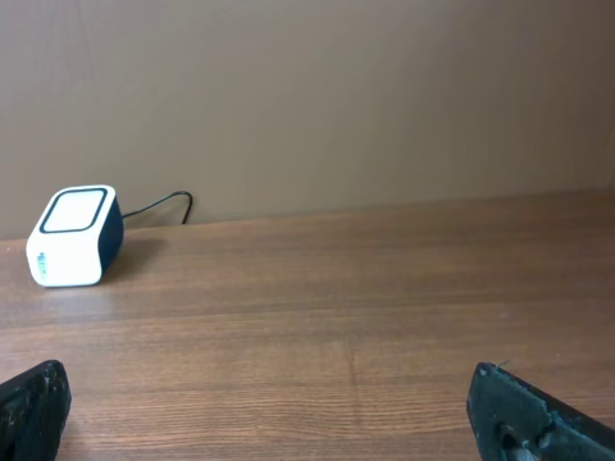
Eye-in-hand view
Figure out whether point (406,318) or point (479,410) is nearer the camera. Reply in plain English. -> Of point (479,410) and point (406,318), the shallower in depth is point (479,410).
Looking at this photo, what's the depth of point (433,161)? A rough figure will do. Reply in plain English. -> The depth of point (433,161) is 63 cm.
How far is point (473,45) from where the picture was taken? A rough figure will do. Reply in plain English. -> The z-distance from the camera to point (473,45) is 56 cm.
